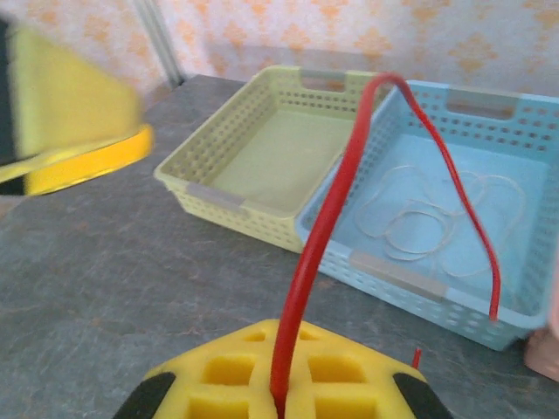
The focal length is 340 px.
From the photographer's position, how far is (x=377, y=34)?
50.9cm

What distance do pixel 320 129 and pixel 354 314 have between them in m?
0.32

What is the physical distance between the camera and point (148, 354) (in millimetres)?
356

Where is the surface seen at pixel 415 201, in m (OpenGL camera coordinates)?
(0.164, 0.007, -0.423)

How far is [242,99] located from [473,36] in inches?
13.05

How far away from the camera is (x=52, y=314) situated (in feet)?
1.35

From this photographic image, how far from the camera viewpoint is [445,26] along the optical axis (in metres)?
0.45

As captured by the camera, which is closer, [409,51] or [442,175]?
[442,175]

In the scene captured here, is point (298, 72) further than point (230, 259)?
Yes

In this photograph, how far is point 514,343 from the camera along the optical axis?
0.30m

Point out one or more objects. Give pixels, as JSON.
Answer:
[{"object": "red cable", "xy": [325, 218]}]

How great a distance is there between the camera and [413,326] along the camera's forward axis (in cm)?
32.6

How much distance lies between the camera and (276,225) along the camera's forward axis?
37.5 centimetres

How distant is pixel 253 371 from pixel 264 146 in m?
0.51

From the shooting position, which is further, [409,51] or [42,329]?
[409,51]

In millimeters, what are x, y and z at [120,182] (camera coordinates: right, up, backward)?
(-273, 40, -570)

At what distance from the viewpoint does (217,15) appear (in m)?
0.66

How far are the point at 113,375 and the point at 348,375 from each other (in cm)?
36.1
